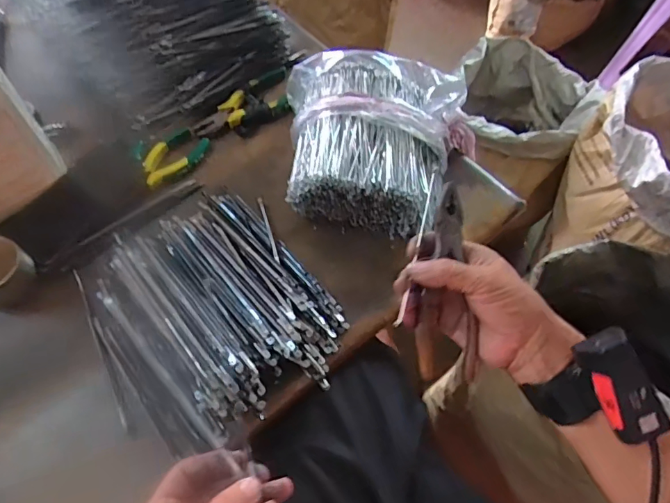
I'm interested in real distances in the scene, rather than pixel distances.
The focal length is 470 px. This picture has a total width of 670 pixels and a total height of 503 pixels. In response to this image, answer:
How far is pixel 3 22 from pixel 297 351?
703 millimetres

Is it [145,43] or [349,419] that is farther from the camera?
[145,43]

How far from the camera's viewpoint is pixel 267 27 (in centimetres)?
66.4

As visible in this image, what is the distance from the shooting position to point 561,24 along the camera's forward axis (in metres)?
1.570

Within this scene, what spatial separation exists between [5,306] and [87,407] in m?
0.150

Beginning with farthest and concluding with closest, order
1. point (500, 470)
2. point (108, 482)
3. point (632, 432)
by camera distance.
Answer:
point (500, 470)
point (108, 482)
point (632, 432)

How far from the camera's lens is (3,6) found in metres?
0.728

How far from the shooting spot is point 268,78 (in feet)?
2.148

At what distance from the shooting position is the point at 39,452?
43.2 cm

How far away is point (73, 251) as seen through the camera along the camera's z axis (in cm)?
52.7

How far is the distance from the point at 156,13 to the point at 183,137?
0.153 meters

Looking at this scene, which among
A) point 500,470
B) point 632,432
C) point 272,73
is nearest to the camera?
point 632,432

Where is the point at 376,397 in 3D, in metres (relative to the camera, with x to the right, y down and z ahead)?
(0.043, 0.152, 0.492)

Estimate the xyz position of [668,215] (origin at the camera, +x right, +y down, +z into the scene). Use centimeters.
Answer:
(46.9, -5.1, 66.2)

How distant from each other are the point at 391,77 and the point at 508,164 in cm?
44.3

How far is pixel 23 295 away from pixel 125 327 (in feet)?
0.430

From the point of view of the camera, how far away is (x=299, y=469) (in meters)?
0.435

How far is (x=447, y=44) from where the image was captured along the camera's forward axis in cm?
187.0

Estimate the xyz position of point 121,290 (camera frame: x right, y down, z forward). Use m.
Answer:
(-0.216, 0.040, 0.479)

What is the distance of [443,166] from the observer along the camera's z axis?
56.1 cm

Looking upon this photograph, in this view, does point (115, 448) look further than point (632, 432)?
Yes

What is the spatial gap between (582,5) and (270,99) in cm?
140.1

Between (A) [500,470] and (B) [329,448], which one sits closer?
(B) [329,448]
